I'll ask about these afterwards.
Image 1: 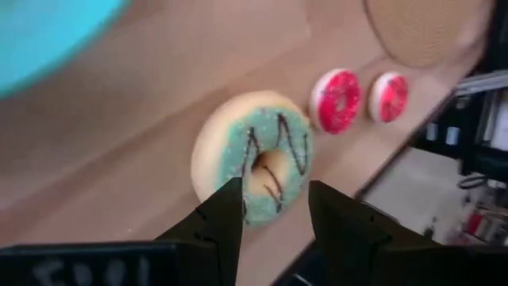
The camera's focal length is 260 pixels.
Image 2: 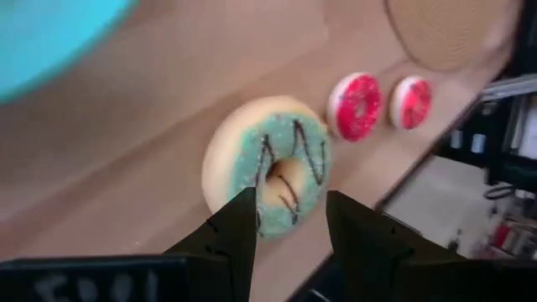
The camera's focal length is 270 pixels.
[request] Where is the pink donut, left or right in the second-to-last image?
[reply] Right
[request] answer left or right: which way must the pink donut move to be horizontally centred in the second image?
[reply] Left
